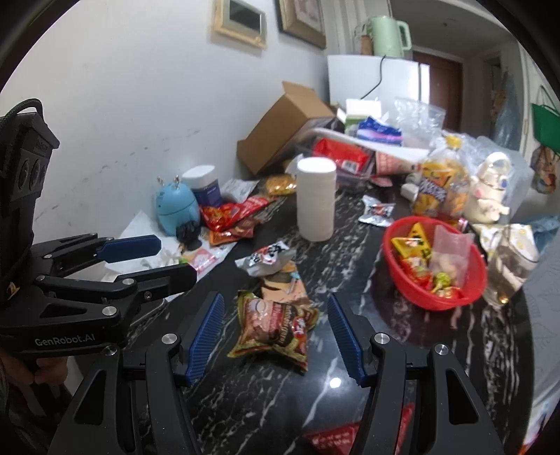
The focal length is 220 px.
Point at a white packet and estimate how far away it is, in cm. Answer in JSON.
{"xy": [265, 261], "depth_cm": 28.4}
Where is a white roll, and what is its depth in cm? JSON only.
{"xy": [315, 199], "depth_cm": 33.2}
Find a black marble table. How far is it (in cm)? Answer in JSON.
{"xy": [318, 388], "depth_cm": 18.7}
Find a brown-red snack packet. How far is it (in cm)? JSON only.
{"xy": [273, 329], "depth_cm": 20.5}
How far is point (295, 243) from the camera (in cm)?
38.0
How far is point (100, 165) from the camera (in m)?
0.271
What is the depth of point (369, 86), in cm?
76.0
